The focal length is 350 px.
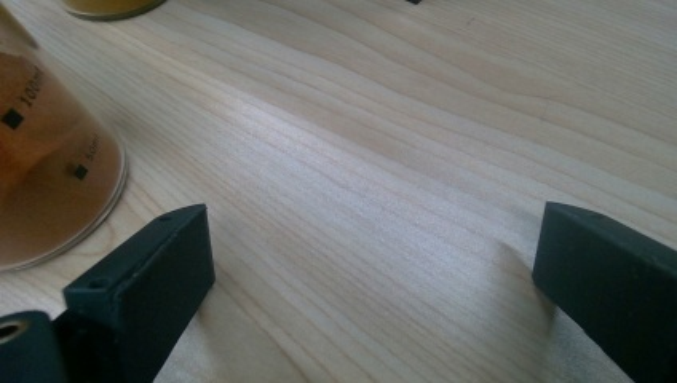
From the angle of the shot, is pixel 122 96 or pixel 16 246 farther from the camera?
pixel 122 96

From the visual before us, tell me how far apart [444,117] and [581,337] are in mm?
70

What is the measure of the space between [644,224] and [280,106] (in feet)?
0.36

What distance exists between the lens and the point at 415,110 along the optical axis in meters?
0.11

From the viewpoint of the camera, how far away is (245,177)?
0.10 m

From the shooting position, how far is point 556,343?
0.259ft

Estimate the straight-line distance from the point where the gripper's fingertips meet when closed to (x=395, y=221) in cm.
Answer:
1.9

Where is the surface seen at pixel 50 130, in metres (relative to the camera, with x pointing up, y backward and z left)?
(0.013, -0.075, 0.063)

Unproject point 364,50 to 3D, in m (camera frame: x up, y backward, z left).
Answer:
(0.052, -0.127, -0.010)

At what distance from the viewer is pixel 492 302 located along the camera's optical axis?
0.274 feet

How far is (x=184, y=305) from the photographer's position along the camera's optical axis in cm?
6.5

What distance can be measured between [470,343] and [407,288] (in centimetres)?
1.8

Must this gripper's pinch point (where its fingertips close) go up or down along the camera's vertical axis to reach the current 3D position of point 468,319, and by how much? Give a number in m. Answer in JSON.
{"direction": "down", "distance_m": 0.024}

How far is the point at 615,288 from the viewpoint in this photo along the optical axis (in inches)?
2.37

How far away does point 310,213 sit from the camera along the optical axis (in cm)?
9.6

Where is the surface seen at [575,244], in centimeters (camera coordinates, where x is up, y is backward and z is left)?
(-1.1, -6.8, -4.7)

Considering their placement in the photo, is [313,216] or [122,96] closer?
[313,216]

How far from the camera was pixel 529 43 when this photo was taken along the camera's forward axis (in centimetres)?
12.8

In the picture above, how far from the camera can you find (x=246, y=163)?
104 mm

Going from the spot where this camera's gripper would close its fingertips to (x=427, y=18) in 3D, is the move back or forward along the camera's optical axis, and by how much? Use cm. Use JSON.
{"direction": "forward", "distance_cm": 2.3}

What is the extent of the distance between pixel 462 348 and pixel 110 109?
4.99 inches

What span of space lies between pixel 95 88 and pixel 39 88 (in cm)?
5.4

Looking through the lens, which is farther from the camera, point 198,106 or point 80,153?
point 198,106

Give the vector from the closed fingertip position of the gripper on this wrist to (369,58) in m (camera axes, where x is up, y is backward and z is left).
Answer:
(0.055, -0.013, -0.003)

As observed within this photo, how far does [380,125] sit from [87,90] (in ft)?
0.33
